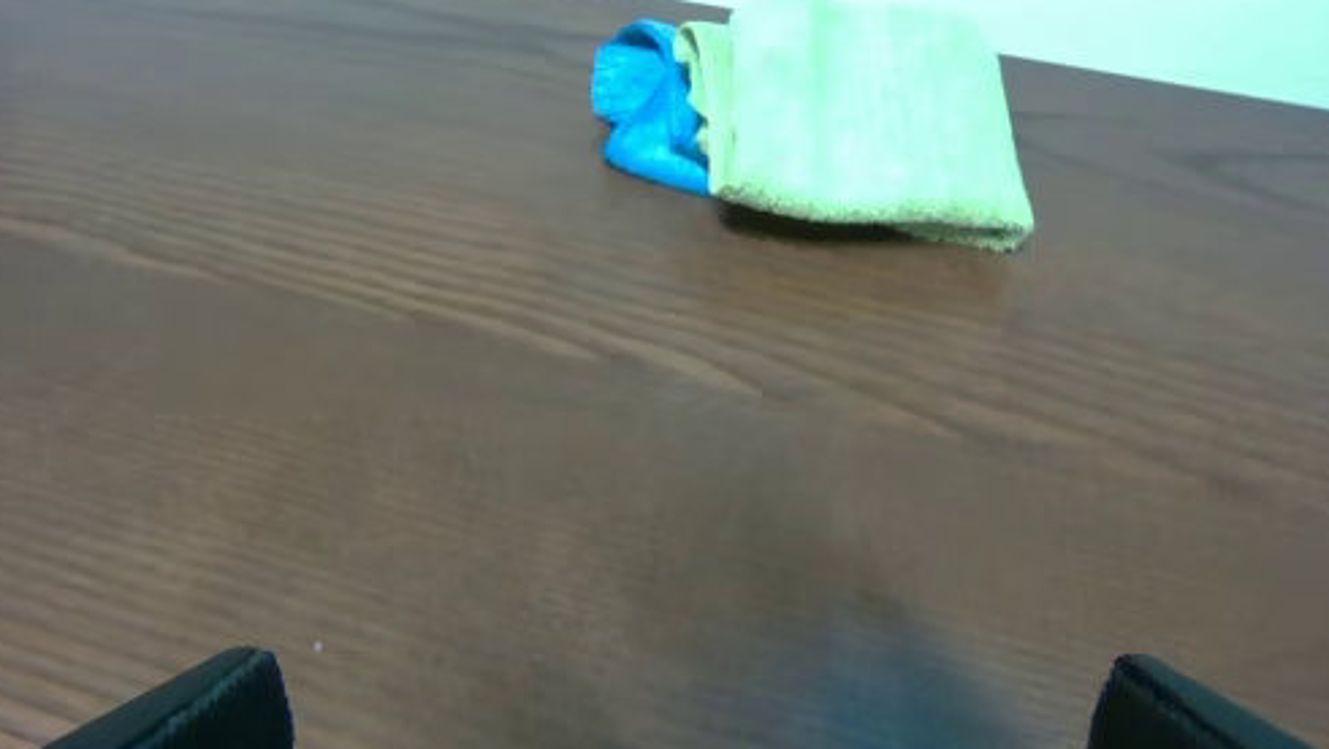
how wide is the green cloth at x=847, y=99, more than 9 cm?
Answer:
Yes.
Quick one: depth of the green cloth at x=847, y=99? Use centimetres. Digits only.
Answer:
38.1
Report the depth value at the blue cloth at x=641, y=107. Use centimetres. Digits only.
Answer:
42.3
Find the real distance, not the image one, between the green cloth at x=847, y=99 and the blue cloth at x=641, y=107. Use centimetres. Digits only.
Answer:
10.1
